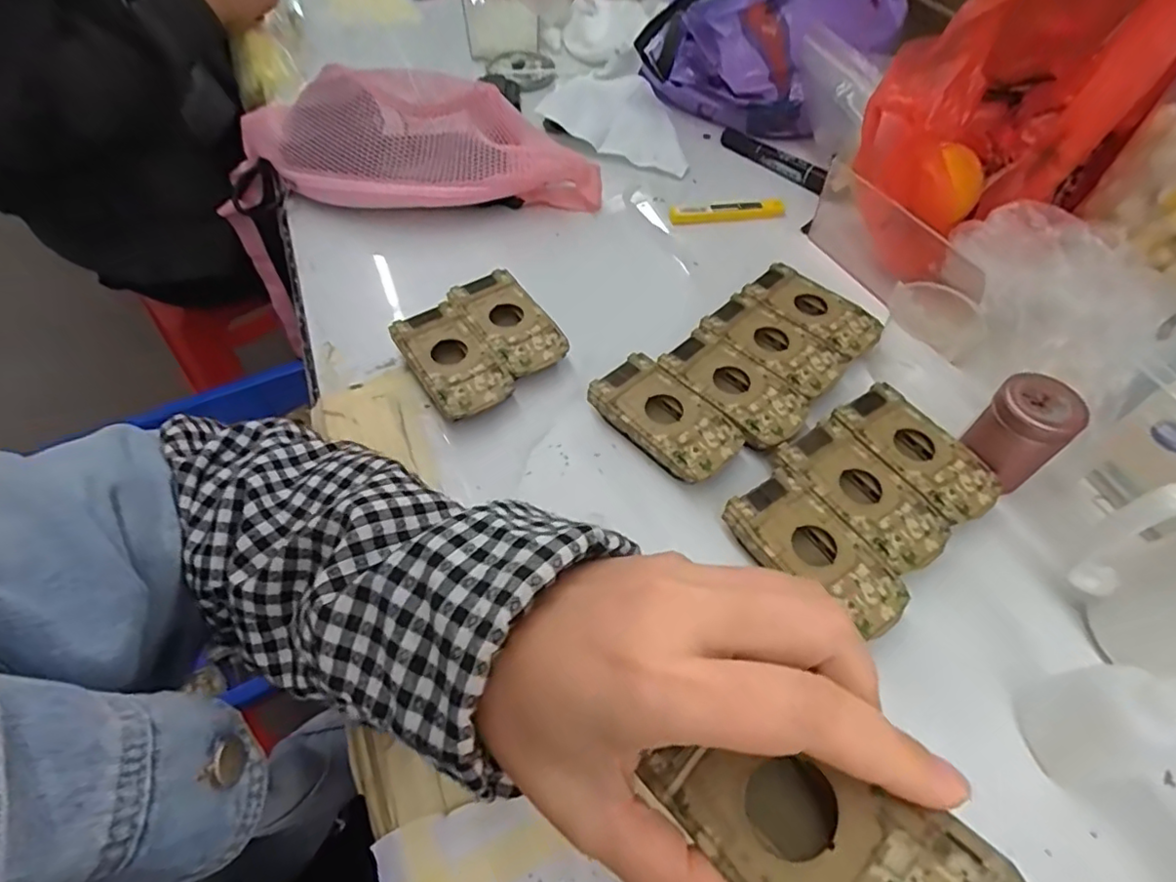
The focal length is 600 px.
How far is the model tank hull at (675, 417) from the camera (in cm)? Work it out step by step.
Edge pixels: (608, 373), (722, 466)
Physical size ~ 9.4 cm
Apparent size = sqrt((722 - 608)**2 + (466 - 373)**2) = 147 px
Distance from the camera = focal length * physical size / apparent size = 600 * 9.4 / 147 = 38.4 cm
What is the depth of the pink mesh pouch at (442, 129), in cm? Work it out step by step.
Edge pixels: (247, 158), (596, 163)
Physical size ~ 29.8 cm
Apparent size = sqrt((596 - 247)**2 + (163 - 158)**2) = 349 px
Distance from the camera = focal length * physical size / apparent size = 600 * 29.8 / 349 = 51.2 cm
